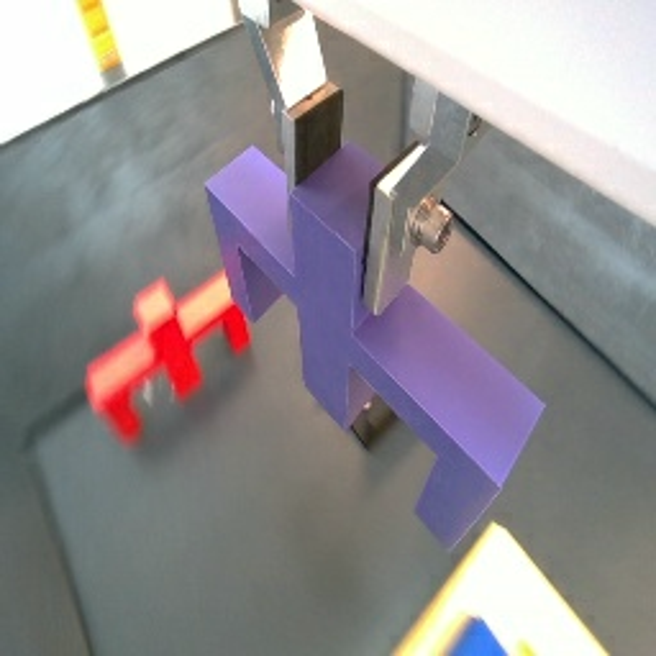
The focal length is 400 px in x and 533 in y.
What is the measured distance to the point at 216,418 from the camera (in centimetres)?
43.0

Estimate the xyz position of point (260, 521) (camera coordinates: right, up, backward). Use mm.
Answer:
(-57, -137, -383)

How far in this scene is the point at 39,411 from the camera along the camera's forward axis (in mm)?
423

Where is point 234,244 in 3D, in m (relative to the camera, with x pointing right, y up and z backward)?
(-0.045, 0.034, -0.210)

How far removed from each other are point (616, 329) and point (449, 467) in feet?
1.330

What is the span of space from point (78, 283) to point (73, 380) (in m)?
0.080

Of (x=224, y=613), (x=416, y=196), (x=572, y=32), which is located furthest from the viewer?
(x=224, y=613)

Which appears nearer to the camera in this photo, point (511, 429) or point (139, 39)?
point (511, 429)

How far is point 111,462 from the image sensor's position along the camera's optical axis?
41.0cm

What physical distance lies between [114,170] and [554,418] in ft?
1.700

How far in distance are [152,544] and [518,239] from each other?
19.27 inches

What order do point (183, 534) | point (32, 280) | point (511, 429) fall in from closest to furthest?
point (511, 429) < point (183, 534) < point (32, 280)

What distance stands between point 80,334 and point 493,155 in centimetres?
52.6

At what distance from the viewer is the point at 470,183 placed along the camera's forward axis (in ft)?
1.772

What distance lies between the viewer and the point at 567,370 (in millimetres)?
449

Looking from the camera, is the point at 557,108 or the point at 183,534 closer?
the point at 557,108

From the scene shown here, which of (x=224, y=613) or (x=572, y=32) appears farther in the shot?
(x=224, y=613)

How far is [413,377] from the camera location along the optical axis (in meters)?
0.153

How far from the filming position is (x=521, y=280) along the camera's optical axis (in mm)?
506

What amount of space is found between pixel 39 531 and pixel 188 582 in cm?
14.5

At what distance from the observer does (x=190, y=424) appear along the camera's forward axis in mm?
427

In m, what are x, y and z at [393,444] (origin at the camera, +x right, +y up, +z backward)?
(0.075, -0.088, -0.414)

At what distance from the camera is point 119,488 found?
398 millimetres
